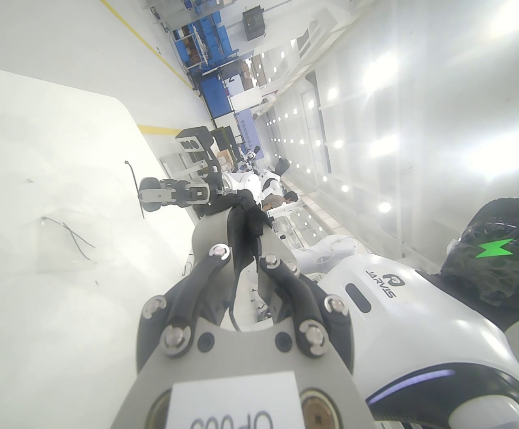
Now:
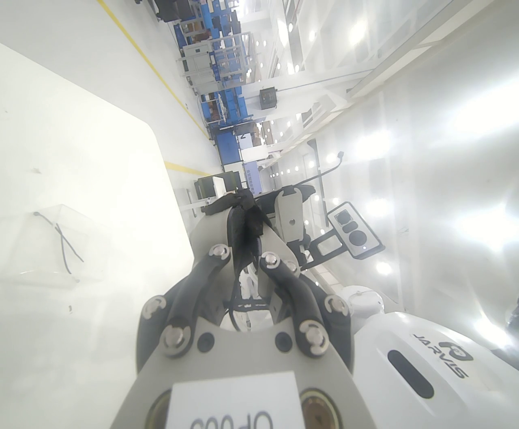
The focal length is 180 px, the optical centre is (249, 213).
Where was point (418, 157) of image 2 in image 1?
[431, 80]
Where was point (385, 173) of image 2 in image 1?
[393, 105]
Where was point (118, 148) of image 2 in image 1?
[93, 136]
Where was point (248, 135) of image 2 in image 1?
[237, 76]
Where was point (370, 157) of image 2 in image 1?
[377, 86]
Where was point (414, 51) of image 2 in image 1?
out of view
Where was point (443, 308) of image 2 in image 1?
[438, 237]
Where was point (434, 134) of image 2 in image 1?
[453, 46]
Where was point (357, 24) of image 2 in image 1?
out of view
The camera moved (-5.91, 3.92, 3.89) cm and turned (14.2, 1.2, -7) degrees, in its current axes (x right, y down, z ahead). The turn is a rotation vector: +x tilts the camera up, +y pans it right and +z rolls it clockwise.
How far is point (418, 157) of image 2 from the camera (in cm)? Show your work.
Same point in image 1: (431, 80)
Lens distortion: small
With the camera's turn undone = (431, 80) rotated by (-14.2, -1.2, 7) degrees = (413, 160)
Parallax in x = 413 - 418 = -5 px, too small to triangulate
Estimated depth ≈ 363.8 cm
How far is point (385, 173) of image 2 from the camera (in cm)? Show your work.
Same point in image 1: (393, 105)
Lens distortion: small
With the camera's turn undone = (393, 105) rotated by (-14.2, -1.2, 7) degrees = (382, 175)
Parallax in x = 382 - 385 = -3 px, too small to triangulate
Estimated depth ≈ 431.6 cm
